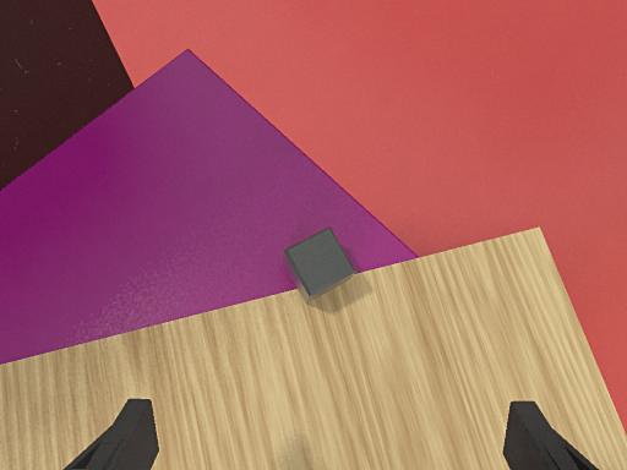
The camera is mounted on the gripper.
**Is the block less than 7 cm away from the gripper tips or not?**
no

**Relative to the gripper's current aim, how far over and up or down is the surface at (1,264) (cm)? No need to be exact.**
17 left and 1 up

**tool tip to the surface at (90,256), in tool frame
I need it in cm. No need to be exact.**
13 left, 1 up and 11 forward

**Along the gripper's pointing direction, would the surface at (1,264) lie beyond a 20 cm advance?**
no

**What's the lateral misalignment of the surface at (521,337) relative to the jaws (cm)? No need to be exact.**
11 right

